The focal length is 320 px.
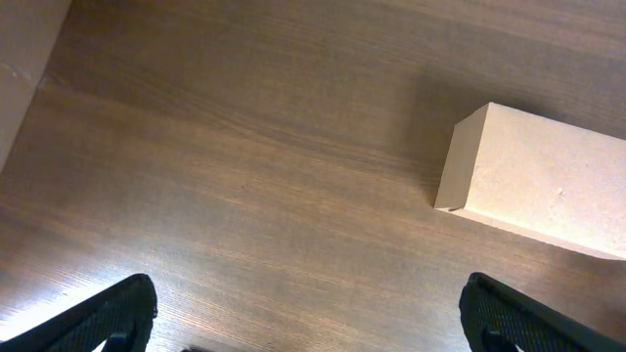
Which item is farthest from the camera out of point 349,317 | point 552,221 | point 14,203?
point 14,203

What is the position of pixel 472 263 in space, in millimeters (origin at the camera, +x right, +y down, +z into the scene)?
(230, 125, 457)

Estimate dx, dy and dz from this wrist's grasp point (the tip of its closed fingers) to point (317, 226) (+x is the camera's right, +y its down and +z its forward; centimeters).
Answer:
(0.5, 3.9, 37.4)

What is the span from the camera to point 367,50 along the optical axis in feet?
1.656

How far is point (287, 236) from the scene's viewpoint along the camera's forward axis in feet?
1.537

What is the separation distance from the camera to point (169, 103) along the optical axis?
499mm

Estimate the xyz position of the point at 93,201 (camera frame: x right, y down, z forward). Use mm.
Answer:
(-338, 38, 481)

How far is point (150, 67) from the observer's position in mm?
508

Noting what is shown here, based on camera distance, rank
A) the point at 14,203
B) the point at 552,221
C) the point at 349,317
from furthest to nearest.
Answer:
the point at 14,203 > the point at 349,317 > the point at 552,221

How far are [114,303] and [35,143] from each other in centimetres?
58.0

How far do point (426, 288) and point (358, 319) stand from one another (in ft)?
0.352

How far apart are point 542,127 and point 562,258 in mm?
213

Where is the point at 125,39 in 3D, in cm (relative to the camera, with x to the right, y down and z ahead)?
(-31.0, -22.6, 51.6)

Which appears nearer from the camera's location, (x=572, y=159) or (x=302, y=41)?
(x=572, y=159)

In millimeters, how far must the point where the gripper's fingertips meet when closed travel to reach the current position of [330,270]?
380

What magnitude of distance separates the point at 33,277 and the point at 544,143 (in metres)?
0.722

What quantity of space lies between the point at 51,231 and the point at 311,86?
454 millimetres

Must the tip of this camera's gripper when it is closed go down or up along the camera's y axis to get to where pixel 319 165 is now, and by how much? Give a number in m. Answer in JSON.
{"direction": "up", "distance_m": 0.051}

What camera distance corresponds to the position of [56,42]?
51.8 cm

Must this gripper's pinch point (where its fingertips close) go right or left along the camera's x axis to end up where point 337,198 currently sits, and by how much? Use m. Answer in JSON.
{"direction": "right", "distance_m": 0.036}

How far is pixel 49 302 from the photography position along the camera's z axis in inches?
18.18

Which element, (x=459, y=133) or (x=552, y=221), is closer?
(x=552, y=221)

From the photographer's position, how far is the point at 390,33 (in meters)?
0.508

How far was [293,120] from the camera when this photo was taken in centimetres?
49.1

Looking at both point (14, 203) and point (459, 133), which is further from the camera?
point (14, 203)

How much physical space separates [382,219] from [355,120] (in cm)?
15.5

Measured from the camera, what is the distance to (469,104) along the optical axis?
48.9 centimetres
